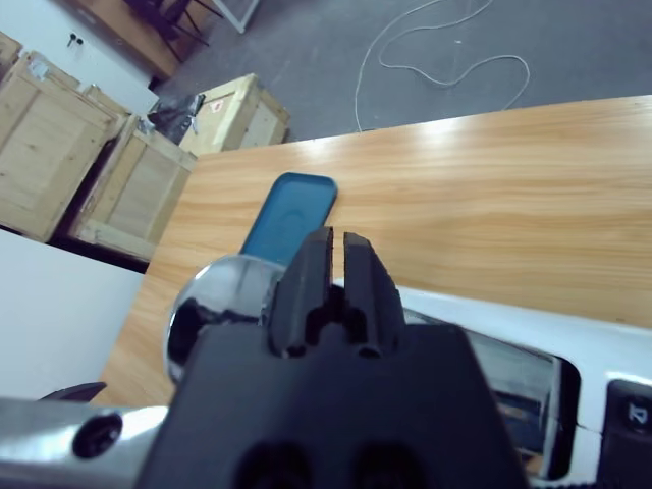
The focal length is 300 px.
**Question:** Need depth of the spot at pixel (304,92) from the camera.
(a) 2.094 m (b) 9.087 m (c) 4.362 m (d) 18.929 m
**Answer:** a

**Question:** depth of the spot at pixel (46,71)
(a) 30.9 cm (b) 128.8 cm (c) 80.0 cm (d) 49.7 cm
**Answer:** c

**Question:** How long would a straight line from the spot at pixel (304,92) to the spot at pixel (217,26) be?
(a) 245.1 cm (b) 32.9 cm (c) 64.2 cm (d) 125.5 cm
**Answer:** a

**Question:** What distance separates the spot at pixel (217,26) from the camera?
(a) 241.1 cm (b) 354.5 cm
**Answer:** b

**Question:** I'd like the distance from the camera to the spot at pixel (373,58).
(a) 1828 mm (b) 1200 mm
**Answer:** a

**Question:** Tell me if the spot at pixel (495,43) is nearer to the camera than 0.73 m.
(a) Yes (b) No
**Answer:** b

